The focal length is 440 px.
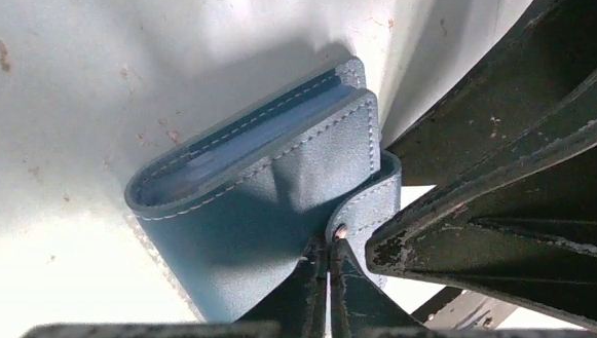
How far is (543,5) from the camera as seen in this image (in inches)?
5.21

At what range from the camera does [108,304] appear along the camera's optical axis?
0.133 meters

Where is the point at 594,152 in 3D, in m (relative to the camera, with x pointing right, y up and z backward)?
(0.066, 0.004, -0.093)

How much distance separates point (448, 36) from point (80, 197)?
0.422ft

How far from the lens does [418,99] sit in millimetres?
166

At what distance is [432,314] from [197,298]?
213 millimetres

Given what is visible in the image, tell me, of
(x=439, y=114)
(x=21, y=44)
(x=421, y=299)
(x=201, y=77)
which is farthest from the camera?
(x=421, y=299)

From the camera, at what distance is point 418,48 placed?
0.152m

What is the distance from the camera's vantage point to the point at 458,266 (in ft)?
0.396

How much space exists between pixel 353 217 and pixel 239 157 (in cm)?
4.8

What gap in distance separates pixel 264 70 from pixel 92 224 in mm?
60

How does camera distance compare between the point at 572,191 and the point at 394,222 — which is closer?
the point at 572,191

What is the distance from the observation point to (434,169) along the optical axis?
16.4 cm

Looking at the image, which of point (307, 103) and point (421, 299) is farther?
point (421, 299)

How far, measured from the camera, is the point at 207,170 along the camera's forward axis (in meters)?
0.116

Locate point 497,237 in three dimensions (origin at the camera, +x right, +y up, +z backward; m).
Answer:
(0.053, -0.018, -0.112)

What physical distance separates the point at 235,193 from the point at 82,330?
7.8cm

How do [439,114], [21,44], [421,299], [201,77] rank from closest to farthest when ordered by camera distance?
[21,44] < [201,77] < [439,114] < [421,299]

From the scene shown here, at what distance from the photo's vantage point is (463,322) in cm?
32.8

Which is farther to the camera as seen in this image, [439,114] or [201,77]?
[439,114]

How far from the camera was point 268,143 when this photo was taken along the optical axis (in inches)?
4.69

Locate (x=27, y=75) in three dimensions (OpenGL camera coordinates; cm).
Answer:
(-5.4, 1.8, -9.3)

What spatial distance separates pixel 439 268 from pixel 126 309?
0.095 metres
